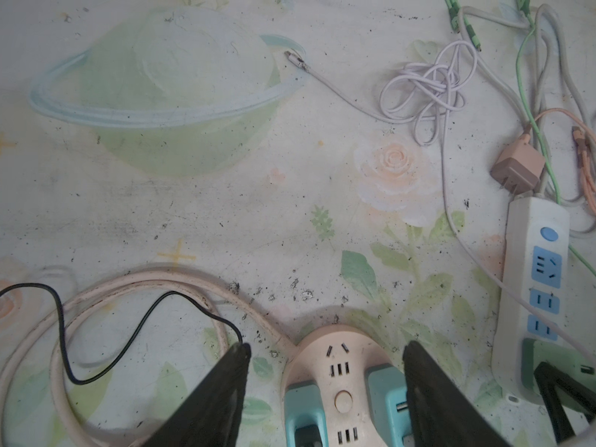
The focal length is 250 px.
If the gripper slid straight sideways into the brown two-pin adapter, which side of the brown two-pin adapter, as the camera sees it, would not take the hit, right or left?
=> right
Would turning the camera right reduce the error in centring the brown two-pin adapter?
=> yes
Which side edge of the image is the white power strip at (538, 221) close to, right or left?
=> right
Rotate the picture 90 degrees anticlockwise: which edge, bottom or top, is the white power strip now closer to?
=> top
